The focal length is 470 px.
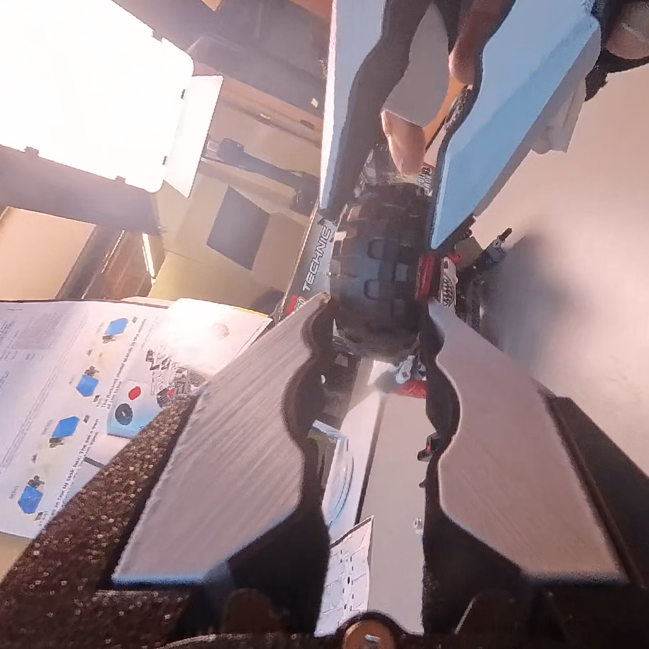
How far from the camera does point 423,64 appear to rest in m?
0.163

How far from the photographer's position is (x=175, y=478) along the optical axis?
0.080 metres

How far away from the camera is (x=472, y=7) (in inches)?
6.92

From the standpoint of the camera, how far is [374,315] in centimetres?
12.9

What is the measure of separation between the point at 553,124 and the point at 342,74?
0.213 feet

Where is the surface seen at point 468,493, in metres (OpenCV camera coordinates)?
(0.024, 0.027, 0.071)

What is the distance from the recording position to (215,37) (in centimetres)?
76.6

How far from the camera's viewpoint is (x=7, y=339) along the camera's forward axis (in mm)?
693

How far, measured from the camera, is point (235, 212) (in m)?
2.096

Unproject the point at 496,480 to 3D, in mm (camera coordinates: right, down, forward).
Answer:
(29, 26, 73)

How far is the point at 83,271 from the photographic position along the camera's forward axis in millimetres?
4123

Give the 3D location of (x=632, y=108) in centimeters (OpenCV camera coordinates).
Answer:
(18.2, -12.5, 26.0)

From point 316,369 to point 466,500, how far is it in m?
0.046

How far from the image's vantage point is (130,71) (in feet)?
2.264

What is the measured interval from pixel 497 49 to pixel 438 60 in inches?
2.25
